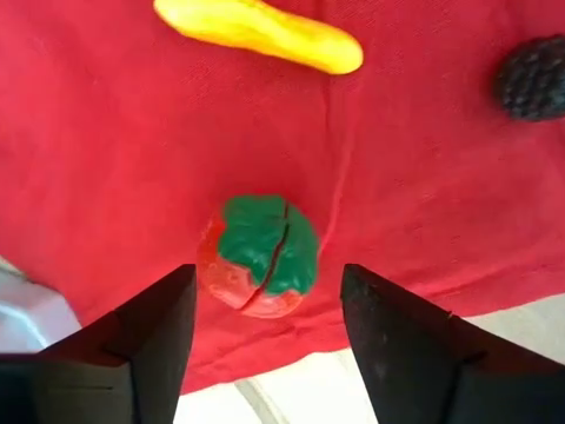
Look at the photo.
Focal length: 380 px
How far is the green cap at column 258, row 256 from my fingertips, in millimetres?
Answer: 11 millimetres
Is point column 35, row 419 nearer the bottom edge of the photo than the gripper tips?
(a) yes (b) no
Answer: (a) yes
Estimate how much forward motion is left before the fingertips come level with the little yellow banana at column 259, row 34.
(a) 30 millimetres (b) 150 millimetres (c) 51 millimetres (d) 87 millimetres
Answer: (a) 30 millimetres
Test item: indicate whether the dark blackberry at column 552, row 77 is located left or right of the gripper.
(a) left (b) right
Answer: (b) right
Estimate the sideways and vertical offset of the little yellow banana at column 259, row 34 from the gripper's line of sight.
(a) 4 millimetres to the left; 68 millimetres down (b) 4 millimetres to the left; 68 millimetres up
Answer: (b) 4 millimetres to the left; 68 millimetres up
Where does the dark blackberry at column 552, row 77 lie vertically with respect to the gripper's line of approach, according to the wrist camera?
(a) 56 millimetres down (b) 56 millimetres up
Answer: (b) 56 millimetres up
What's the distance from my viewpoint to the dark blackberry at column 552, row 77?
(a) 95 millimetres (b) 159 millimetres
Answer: (a) 95 millimetres
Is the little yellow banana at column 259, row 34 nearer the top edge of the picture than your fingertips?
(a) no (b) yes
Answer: (b) yes
